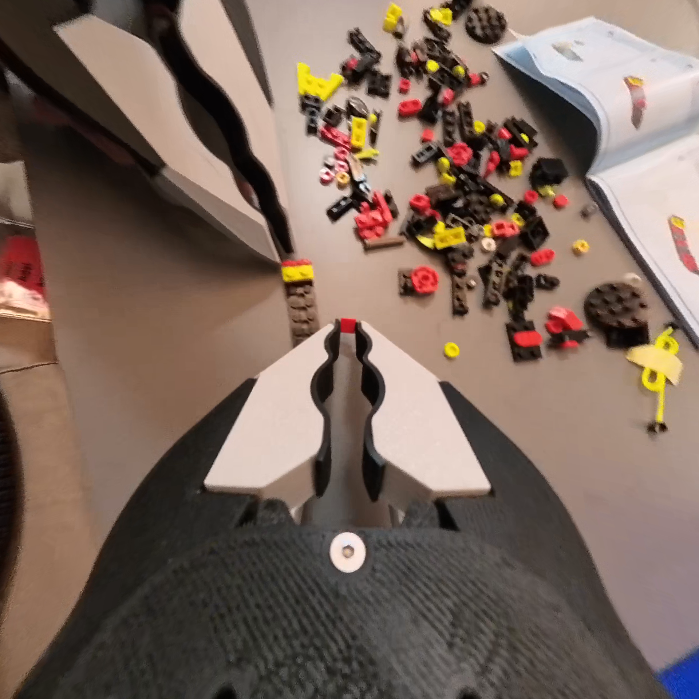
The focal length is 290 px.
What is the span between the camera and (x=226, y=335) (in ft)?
0.529

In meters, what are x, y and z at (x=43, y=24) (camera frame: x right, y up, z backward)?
(-0.090, 0.096, -0.086)

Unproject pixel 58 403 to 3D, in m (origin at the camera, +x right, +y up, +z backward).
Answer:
(-0.192, -0.036, -0.193)

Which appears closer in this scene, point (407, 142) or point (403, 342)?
point (403, 342)

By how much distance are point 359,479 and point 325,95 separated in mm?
241

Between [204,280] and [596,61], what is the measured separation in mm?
299

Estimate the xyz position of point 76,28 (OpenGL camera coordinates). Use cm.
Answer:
(-8.5, 10.0, -9.1)

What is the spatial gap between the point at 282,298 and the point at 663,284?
241 mm

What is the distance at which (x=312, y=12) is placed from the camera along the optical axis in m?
0.214

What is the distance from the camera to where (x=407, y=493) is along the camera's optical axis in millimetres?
68

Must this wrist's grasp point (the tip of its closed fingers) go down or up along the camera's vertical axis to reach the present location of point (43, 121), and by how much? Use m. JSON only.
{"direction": "up", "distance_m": 0.123}

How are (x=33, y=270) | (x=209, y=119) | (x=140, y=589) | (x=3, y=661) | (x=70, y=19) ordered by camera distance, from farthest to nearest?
1. (x=33, y=270)
2. (x=3, y=661)
3. (x=209, y=119)
4. (x=70, y=19)
5. (x=140, y=589)

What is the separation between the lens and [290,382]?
9.3 centimetres

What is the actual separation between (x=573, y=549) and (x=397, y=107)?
0.254 metres

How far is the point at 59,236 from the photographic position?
16.3 centimetres

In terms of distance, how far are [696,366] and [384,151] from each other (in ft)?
0.788

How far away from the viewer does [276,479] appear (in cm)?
6.5

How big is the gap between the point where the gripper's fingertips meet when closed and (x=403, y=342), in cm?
3.7

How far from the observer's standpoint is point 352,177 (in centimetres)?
18.4

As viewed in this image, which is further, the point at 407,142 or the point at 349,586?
the point at 407,142

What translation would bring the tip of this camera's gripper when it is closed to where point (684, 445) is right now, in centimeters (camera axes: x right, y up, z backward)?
(19.6, -7.0, -1.9)

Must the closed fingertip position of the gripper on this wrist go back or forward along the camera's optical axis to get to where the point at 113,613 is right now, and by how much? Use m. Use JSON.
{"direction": "back", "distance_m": 0.107}

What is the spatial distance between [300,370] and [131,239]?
0.478 feet

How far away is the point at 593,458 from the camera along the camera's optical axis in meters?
0.165

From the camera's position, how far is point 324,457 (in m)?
0.072

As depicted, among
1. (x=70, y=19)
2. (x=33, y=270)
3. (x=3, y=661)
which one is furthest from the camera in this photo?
(x=33, y=270)

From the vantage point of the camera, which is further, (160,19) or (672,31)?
(672,31)
